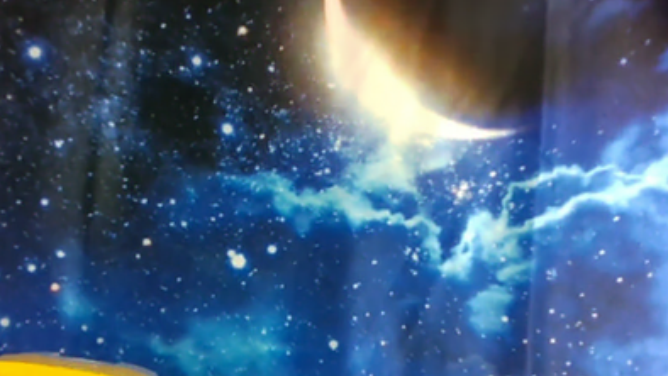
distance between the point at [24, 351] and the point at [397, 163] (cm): 21
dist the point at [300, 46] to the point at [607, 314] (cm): 21
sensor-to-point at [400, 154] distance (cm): 41
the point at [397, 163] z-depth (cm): 41
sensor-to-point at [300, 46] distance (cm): 41
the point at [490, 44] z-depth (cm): 42
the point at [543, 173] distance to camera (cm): 42
